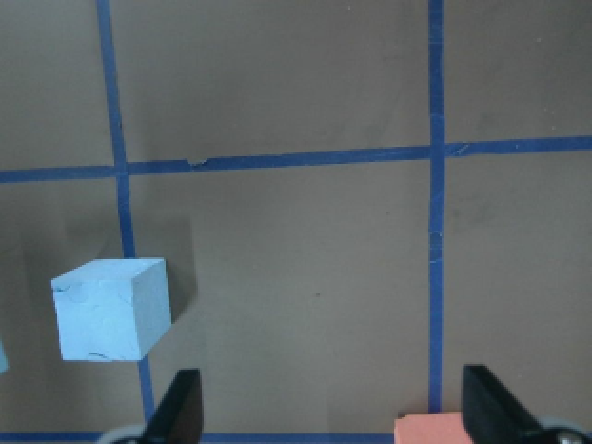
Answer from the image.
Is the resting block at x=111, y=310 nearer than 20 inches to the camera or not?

Yes

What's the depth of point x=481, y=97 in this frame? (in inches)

Around 12.2 inches.

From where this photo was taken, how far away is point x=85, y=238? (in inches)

That's 14.0 inches.

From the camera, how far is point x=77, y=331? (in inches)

Its depth is about 12.1 inches.

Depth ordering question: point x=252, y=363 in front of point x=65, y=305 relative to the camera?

No

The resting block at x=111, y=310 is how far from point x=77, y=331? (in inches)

About 1.2 inches, straight-line.

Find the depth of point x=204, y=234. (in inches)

Maybe 13.6 inches.

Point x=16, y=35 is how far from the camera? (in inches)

Somewhere near 13.0 inches.

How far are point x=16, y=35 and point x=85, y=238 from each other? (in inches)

About 6.5 inches, straight-line.

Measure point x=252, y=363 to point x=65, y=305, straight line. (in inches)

The distance is about 6.0 inches.

